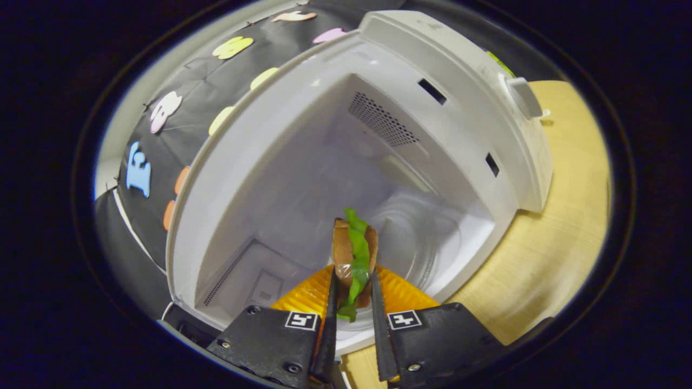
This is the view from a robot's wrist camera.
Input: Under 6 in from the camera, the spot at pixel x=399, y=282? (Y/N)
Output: Y
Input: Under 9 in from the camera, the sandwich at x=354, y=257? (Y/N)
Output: Y
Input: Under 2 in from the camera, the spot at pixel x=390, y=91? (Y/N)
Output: N
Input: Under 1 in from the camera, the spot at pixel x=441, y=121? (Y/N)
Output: N
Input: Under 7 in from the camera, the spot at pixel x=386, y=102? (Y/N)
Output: Y
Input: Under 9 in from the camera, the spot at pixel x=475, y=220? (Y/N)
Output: Y
